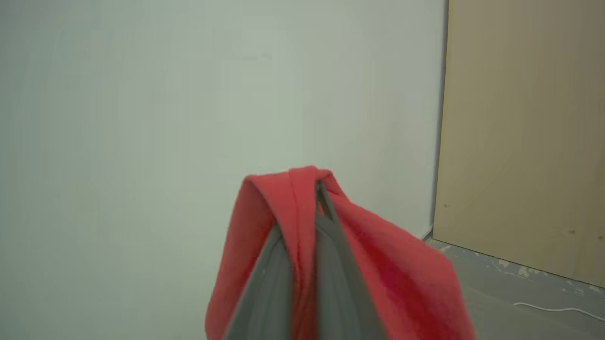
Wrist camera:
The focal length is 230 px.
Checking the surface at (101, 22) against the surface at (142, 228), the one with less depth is the surface at (101, 22).
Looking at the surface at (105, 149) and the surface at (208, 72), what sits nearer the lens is the surface at (105, 149).
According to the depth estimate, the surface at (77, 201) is 293 millimetres from the camera.
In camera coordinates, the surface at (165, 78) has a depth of 332 millimetres.
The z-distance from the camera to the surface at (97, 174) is 302 millimetres.
